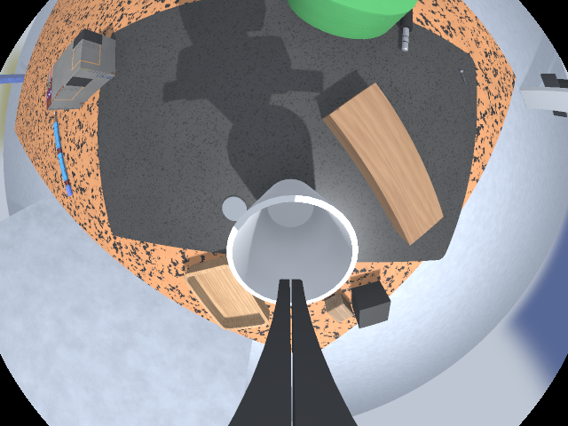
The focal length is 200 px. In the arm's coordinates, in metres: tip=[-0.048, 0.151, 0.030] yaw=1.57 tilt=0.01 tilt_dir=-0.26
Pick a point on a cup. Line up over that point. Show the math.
Cup: at (292, 243)
Where the gripper would land: (289, 219)
Error right in the picture ≈ 0.002 m
Error up in the picture ≈ -0.011 m
Picture right, in the arm's axes = (cos(yaw), sin(yaw)) = (cos(1.57), sin(1.57)) = (0.001, 1.000)
Picture up, in the arm's axes = (-sin(yaw), cos(yaw)) = (-1.000, 0.001)
Move = error right × picture right + error up × picture up = 0.002 × (0.001, 1.000) + (-0.011) × (-1.000, 0.001) = (0.011, 0.002) m
New position = tip + move = (-0.048, 0.151) + (0.011, 0.002) = (-0.037, 0.153) m
Length of the move = √(0.011² + 0.002²) = 0.011 m
Lined up already (within 0.02 m)? 0.011 < 0.02, so yes
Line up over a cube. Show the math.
Cube: at (370, 303)
Where the gripper would land: (289, 219)
Error right in the picture ≈ 0.092 m
Error up in the picture ≈ -0.087 m
Picture right, in the arm's axes = (cos(yaw), sin(yaw)) = (cos(1.57), sin(1.57)) = (0.001, 1.000)
Picture up, in the arm's axes = (-sin(yaw), cos(yaw)) = (-1.000, 0.001)
Move = error right × picture right + error up × picture up = 0.092 × (0.001, 1.000) + (-0.087) × (-1.000, 0.001) = (0.087, 0.092) m
New position = tip + move = (-0.048, 0.151) + (0.087, 0.092) = (0.039, 0.243) m
Length of the move = √(0.087² + 0.092²) = 0.127 m
Lined up already (within 0.02 m)? 0.127 ≥ 0.02, so no
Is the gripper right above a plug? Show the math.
Plug: at (406, 28)
Where the gripper would land: (289, 219)
Error right in the picture ≈ 0.108 m
Error up in the picture ≈ 0.200 m
Picture right, in the arm's axes = (cos(yaw), sin(yaw)) = (cos(1.57), sin(1.57)) = (0.001, 1.000)
Picture up, in the arm's axes = (-sin(yaw), cos(yaw)) = (-1.000, 0.001)
Move = error right × picture right + error up × picture up = 0.108 × (0.001, 1.000) + 0.200 × (-1.000, 0.001) = (-0.200, 0.108) m
New position = tip + move = (-0.048, 0.151) + (-0.200, 0.108) = (-0.248, 0.259) m
Length of the move = √((-0.200)² + 0.108²) = 0.227 m
Lined up (within 0.02 m)? 0.227 ≥ 0.02, so no
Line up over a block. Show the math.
Block: at (387, 161)
Where the gripper would land: (289, 219)
Error right in the picture ≈ 0.073 m
Error up in the picture ≈ 0.061 m
Picture right, in the arm's axes = (cos(yaw), sin(yaw)) = (cos(1.57), sin(1.57)) = (0.001, 1.000)
Picture up, in the arm's axes = (-sin(yaw), cos(yaw)) = (-1.000, 0.001)
Move = error right × picture right + error up × picture up = 0.073 × (0.001, 1.000) + 0.061 × (-1.000, 0.001) = (-0.061, 0.073) m
New position = tip + move = (-0.048, 0.151) + (-0.061, 0.073) = (-0.109, 0.224) m
Length of the move = √((-0.061)² + 0.073²) = 0.095 m
Lined up already (within 0.02 m)? 0.095 ≥ 0.02, so no
